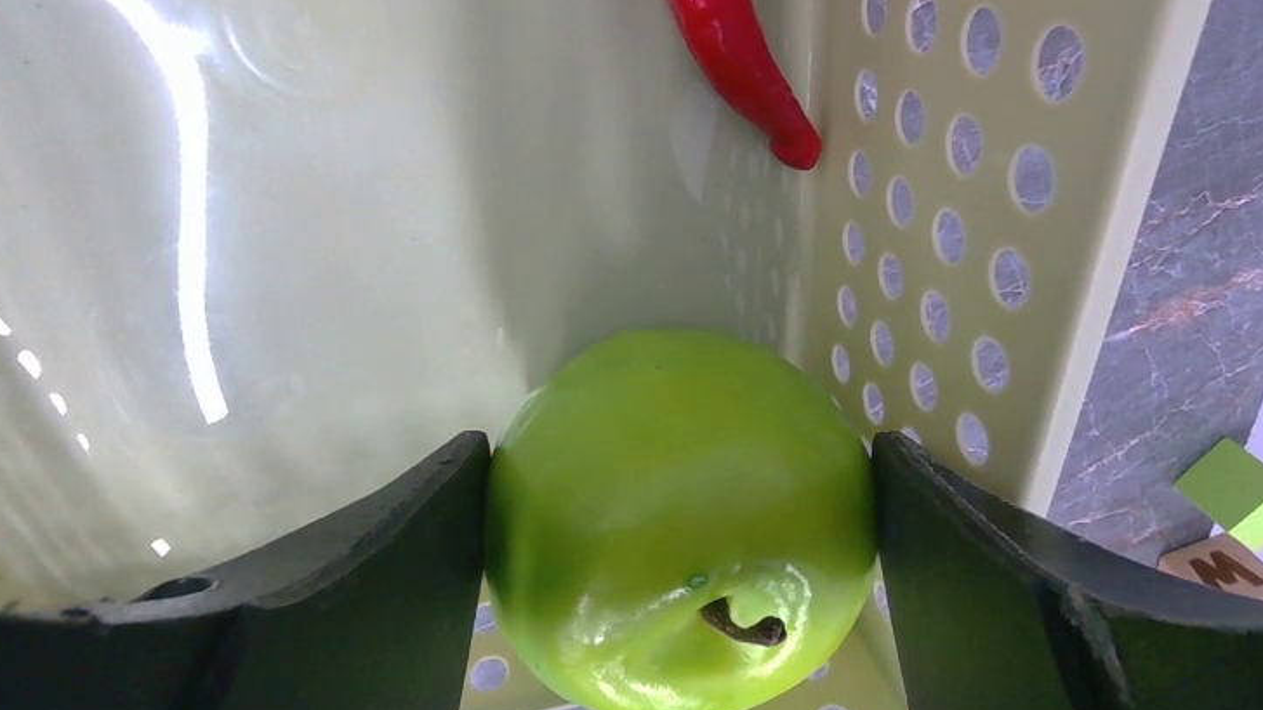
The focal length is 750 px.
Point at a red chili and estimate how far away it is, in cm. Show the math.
Position in the image: (725, 37)
Opposite edges: (700, 66), (766, 38)
Span in the image = √((766 - 700)² + (66 - 38)²) = 72 px
Actual span ≈ 1.3 cm
Depth = focal length × actual span / span in the image = 750 × 1.3 / 72 = 13.5 cm
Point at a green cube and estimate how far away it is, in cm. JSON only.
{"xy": [1243, 488], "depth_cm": 24.8}
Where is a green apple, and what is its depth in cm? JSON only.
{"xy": [681, 523], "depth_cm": 12.0}
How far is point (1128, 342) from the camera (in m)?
0.22
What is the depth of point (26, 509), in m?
0.17
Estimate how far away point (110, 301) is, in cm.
14.6
